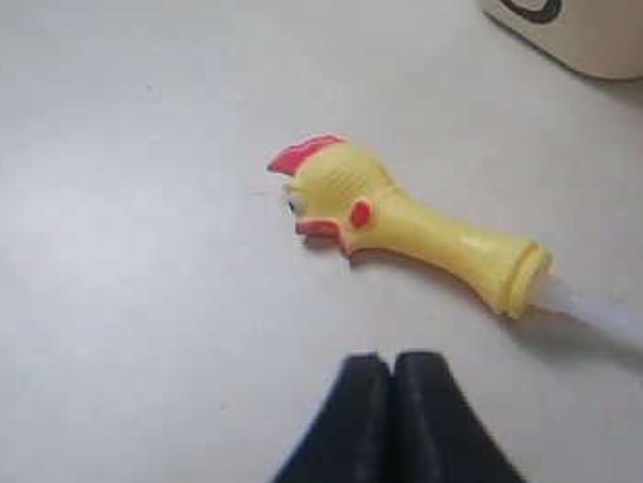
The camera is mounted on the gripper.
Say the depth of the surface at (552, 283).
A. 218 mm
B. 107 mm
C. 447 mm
C.
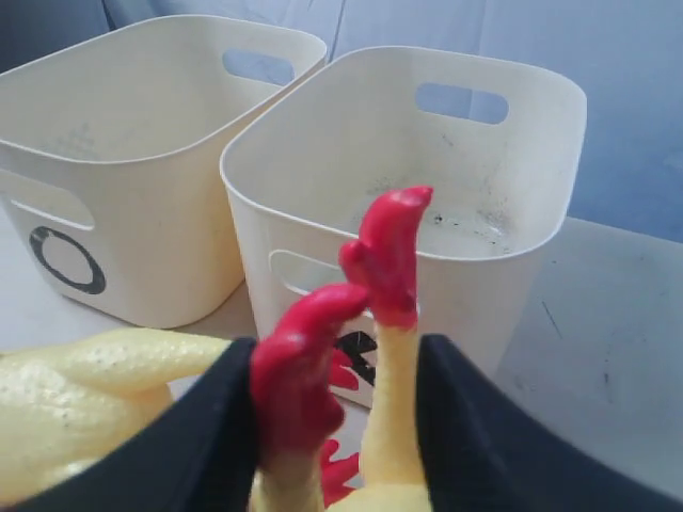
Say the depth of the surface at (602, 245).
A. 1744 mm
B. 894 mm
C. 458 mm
C.
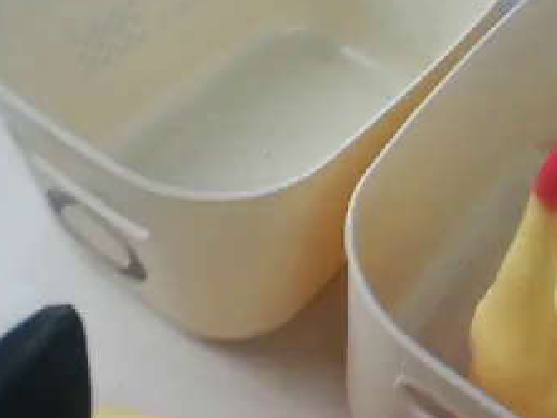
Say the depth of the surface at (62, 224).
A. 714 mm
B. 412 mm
B.
